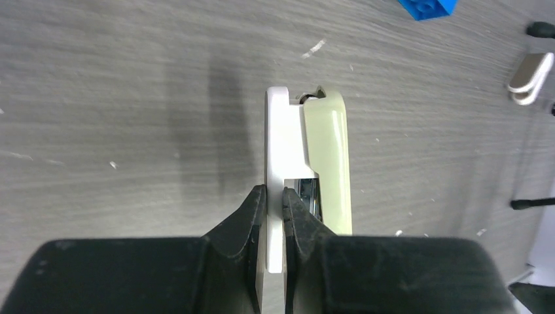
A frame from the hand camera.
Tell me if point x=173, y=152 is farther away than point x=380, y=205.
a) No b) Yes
a

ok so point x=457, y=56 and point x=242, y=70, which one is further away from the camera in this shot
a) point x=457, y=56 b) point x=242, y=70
a

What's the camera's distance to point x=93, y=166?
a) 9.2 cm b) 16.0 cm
b

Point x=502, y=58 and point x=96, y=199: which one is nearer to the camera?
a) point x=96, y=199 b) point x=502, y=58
a

